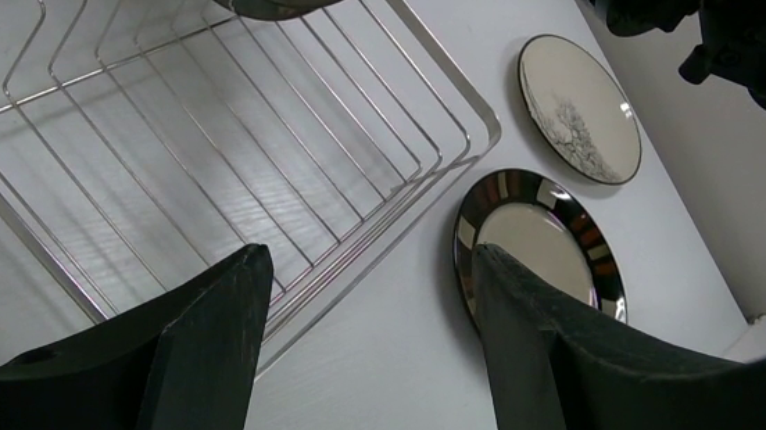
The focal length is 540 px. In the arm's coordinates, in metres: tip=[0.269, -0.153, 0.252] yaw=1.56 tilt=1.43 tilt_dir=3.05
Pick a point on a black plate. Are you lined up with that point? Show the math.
Black plate: at (505, 186)
Where the gripper would land if lowered straight down: (182, 388)
Offset right in the image ≈ 0.270 m
Offset up in the image ≈ 0.213 m
Image right, in the arm's axes = (cos(yaw), sin(yaw)) = (cos(1.56), sin(1.56)) = (0.011, 1.000)
Image up, in the arm's axes = (-sin(yaw), cos(yaw)) = (-1.000, 0.011)
Move = offset right * image right + offset up * image up = 0.270 * (0.011, 1.000) + 0.213 * (-1.000, 0.011) = (-0.210, 0.272) m
New position = tip + move = (0.269, -0.153) + (-0.210, 0.272) = (0.059, 0.119) m
Length of the move = sqrt((-0.210)^2 + 0.272^2) = 0.344 m
Lined up (within 0.02 m)? 0.344 >= 0.02, so no
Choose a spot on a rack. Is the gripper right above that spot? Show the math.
Rack: at (147, 131)
Where the gripper would land if lowered straight down: (182, 388)
Offset right in the image ≈ -0.056 m
Offset up in the image ≈ 0.166 m
Image right, in the arm's axes = (cos(yaw), sin(yaw)) = (cos(1.56), sin(1.56)) = (0.011, 1.000)
Image up, in the arm's axes = (-sin(yaw), cos(yaw)) = (-1.000, 0.011)
Move = offset right * image right + offset up * image up = -0.056 * (0.011, 1.000) + 0.166 * (-1.000, 0.011) = (-0.167, -0.054) m
New position = tip + move = (0.269, -0.153) + (-0.167, -0.054) = (0.102, -0.207) m
Length of the move = sqrt((-0.167)^2 + (-0.054)^2) = 0.176 m
Lined up (within 0.02 m)? 0.176 >= 0.02, so no
